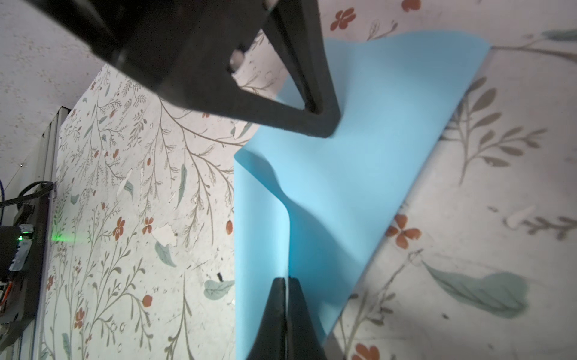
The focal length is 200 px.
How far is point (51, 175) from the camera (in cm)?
32.8
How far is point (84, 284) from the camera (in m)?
0.189
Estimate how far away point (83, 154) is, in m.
0.291
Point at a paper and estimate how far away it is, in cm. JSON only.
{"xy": [321, 191], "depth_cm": 10.4}
